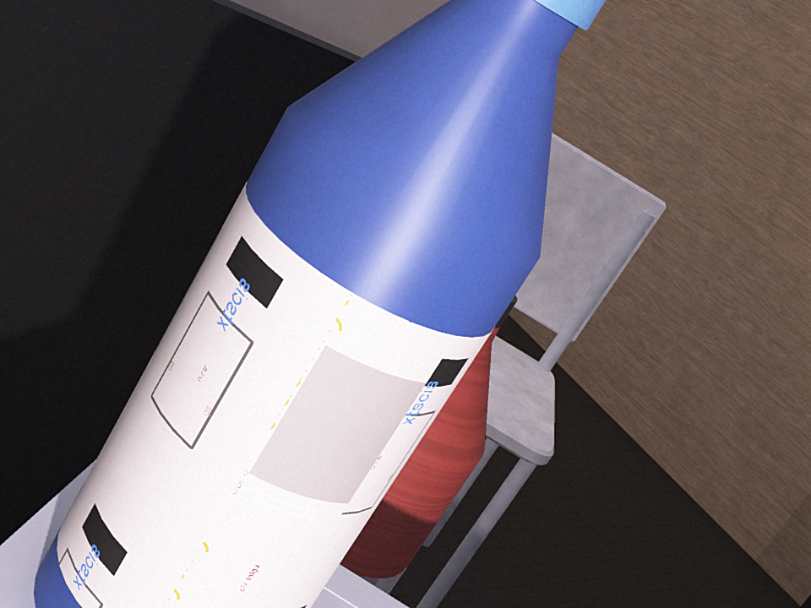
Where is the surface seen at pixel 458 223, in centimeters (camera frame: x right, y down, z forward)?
(1.1, -1.6, 21.9)

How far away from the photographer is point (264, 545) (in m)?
0.24

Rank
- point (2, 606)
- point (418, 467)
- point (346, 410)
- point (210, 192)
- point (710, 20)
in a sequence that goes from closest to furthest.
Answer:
point (346, 410) < point (2, 606) < point (418, 467) < point (210, 192) < point (710, 20)

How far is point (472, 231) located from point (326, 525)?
0.08 m

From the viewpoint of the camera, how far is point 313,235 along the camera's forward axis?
22.2 cm

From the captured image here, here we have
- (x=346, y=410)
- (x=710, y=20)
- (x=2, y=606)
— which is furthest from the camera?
(x=710, y=20)

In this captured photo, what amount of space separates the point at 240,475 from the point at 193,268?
1.509 ft

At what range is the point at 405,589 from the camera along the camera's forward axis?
2056 millimetres

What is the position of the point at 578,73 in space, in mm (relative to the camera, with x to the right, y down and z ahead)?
(634, -845, 3962)

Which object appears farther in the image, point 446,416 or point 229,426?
point 446,416

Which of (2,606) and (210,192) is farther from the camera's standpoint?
(210,192)

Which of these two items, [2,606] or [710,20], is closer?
[2,606]

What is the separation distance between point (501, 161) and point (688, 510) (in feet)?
10.46

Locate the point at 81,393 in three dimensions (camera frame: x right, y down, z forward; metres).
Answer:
(-0.207, 0.057, 0.691)

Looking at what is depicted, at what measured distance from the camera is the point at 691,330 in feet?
11.31

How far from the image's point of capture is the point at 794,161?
3298 mm

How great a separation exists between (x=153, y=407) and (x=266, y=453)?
0.103ft

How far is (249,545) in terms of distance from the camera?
24.3 centimetres

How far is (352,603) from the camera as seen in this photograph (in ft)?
1.12

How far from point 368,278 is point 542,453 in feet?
5.08

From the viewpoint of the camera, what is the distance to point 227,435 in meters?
0.23

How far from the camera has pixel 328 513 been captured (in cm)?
24.6

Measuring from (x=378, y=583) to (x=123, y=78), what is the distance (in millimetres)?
298
